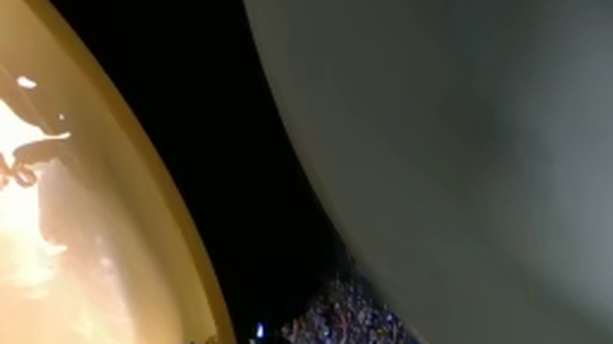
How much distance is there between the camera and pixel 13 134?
0.090 meters

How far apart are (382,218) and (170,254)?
0.027 meters

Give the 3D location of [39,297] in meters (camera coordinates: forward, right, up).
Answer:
(0.101, -0.036, -0.017)

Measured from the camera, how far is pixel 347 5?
7.5 centimetres

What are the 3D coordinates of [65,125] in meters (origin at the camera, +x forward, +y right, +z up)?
(0.088, -0.028, 0.005)

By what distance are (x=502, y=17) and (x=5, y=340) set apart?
0.251 feet

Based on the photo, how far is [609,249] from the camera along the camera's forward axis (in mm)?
93

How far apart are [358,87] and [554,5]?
0.069ft

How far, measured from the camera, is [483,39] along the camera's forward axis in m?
0.081

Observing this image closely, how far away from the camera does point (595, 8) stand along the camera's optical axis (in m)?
0.080

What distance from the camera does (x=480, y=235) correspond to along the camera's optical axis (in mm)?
89

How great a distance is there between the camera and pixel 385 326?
10.8cm

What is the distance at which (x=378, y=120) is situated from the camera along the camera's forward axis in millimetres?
81

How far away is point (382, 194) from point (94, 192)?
0.115 feet

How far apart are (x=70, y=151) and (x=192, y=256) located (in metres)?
0.019

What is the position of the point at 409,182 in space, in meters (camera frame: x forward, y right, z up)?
(0.084, 0.011, -0.001)

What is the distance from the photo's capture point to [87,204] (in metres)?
0.094
